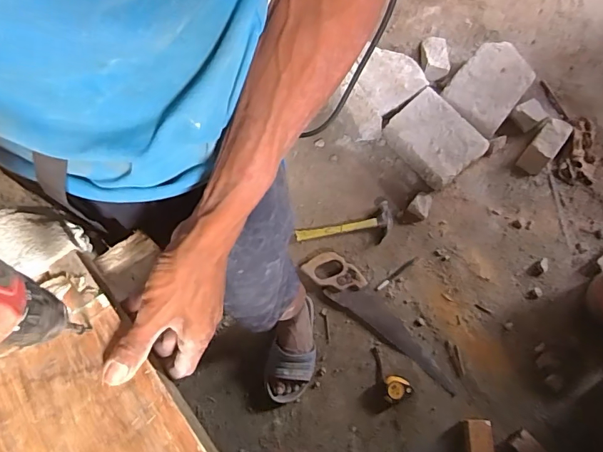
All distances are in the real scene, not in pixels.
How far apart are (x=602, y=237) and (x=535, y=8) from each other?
36.61 inches

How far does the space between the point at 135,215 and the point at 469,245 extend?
1079 mm

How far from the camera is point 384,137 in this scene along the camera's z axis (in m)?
1.381

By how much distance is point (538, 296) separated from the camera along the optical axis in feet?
4.091

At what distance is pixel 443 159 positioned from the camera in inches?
51.18

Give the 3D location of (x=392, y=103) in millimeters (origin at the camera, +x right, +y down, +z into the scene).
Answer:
(281, -379, 1369)

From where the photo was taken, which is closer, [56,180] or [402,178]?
[56,180]

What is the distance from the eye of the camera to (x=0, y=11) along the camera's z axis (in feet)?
0.571

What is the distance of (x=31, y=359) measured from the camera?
35.9cm

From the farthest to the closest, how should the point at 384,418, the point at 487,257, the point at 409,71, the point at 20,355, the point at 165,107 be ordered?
the point at 409,71 → the point at 487,257 → the point at 384,418 → the point at 20,355 → the point at 165,107

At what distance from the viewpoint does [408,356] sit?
116.8 cm

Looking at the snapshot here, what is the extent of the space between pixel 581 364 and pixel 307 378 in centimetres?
76.6

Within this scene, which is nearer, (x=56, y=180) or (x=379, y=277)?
(x=56, y=180)

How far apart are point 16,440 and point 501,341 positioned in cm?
115.0

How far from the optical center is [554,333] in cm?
121.9

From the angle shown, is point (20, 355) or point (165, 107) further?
point (20, 355)

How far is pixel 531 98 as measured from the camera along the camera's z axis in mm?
1450

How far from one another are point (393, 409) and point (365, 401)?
8.2 centimetres

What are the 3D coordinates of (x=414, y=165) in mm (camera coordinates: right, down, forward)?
(340, -183, 1326)

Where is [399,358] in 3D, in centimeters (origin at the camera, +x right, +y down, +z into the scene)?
(25.9, 34.8, 116.3)

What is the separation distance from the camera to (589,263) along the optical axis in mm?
1269

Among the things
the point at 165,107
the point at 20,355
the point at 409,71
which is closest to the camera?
the point at 165,107

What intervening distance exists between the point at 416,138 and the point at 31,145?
1.145 metres
